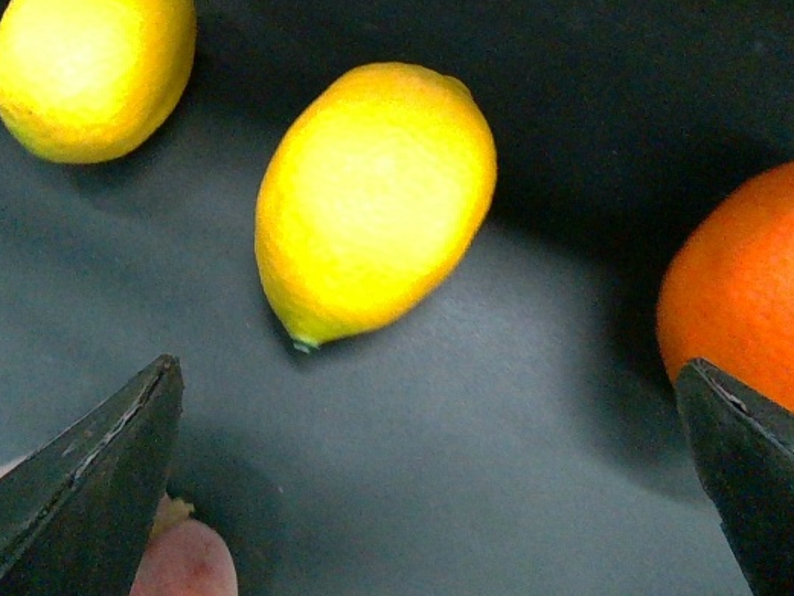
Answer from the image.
[request] Is the breadth of the lemon at pixel (x=375, y=197) smaller than 5 in? Answer in JSON.
[reply] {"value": true}
[request] Looking at this photo, what's the depth of the orange at pixel (x=771, y=299) (inches)? Answer in JSON.
[reply] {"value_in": 5.3}
[request] Do you think the shelf at pixel (x=573, y=8) or the lemon at pixel (x=375, y=197) is closer to the camera? Answer in JSON.
[reply] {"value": "lemon"}
